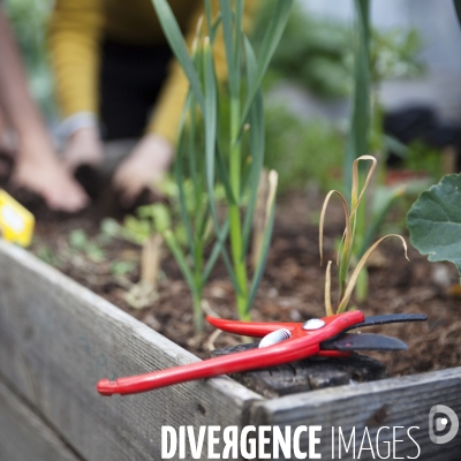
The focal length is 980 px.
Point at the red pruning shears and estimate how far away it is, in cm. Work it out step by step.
Pixel: (272, 349)
Opposite edges: (97, 386), (427, 317)
Size in the image = √((427 - 97)² + (386 - 317)²) = 337 px
Actual size ≈ 20.0 cm
Depth = focal length × actual size / size in the image = 980 × 20.0 / 337 = 58.2 cm
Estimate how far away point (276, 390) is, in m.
0.572
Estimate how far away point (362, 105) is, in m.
0.739
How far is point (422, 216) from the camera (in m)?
0.644
